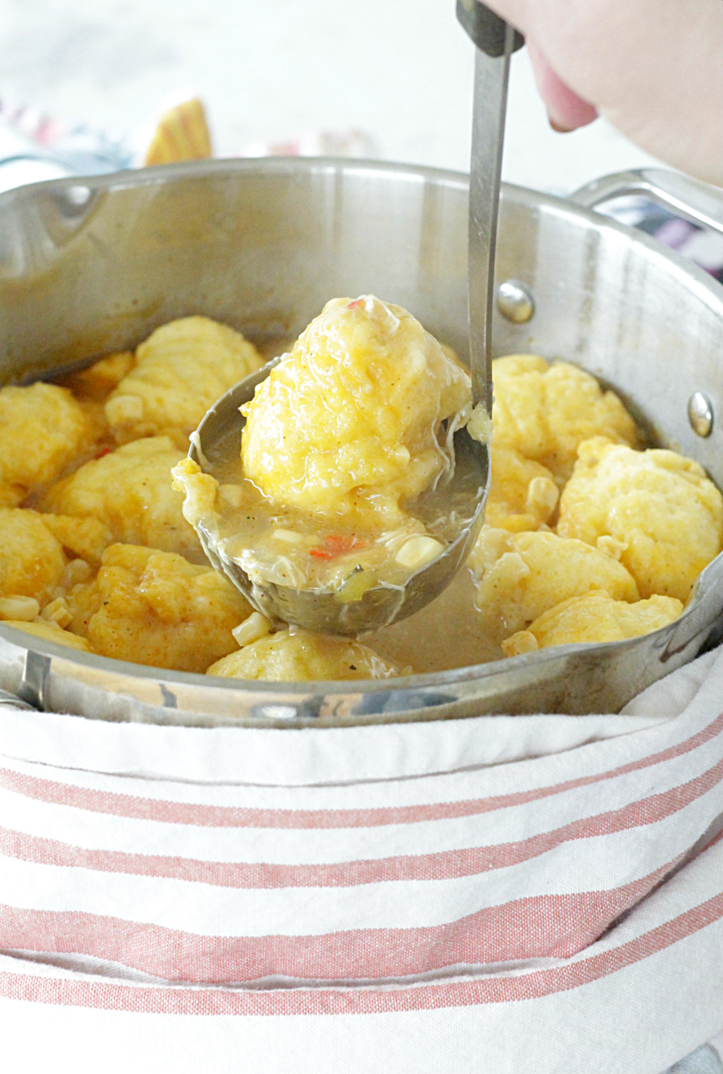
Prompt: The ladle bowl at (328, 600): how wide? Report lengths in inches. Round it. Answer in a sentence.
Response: A grasp on the ladle bowl at (328, 600) requires a jaw opening of about 4 inches.

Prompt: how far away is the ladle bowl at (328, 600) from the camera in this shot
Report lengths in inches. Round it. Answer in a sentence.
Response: The ladle bowl at (328, 600) appears at a camera distance of 20 inches.

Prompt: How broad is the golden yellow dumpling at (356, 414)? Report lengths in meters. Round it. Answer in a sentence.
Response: The golden yellow dumpling at (356, 414) measures 0.07 meters across.

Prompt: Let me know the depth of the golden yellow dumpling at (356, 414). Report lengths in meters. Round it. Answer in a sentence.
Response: Along the camera's viewing axis, the golden yellow dumpling at (356, 414) is 0.51 meters out.

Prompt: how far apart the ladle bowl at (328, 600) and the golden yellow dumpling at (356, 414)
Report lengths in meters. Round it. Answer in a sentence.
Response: In the real scene, the ladle bowl at (328, 600) and the golden yellow dumpling at (356, 414) are separated by 0.06 meters, point to point.

